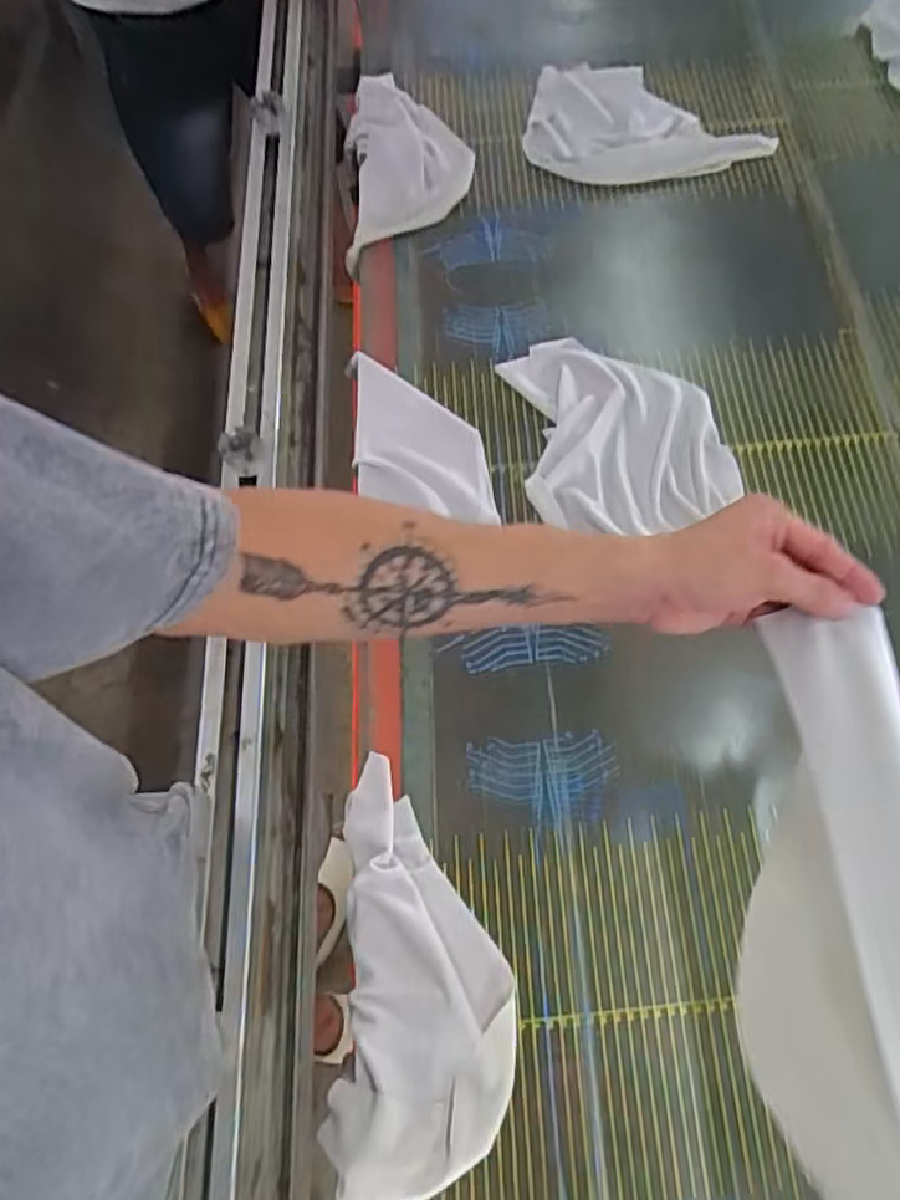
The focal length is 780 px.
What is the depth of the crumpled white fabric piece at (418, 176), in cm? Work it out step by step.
Edges: (356, 92), (356, 278)
True span ≈ 22.9 cm
Span in pixels = 278 − 92 = 186 px
Distance = focal length × true span / span in pixels = 780 × 22.9 / 186 = 96.0 cm
